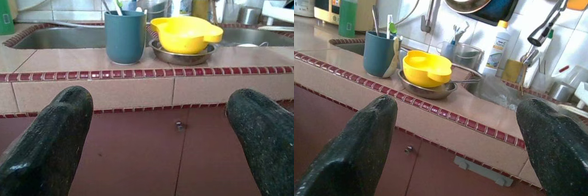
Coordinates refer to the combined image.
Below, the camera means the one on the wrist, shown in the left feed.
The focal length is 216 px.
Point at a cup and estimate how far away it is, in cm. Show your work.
Location: (126, 36)
Endpoints: (105, 36), (146, 36)
Span in the image = 146 − 105 = 41 px
Actual span ≈ 7.6 cm
Depth = focal length × actual span ÷ span in the image = 216 × 7.6 ÷ 41 = 40.0 cm
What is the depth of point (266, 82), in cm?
44.0
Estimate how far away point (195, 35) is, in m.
0.463
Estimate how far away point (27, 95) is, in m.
0.377
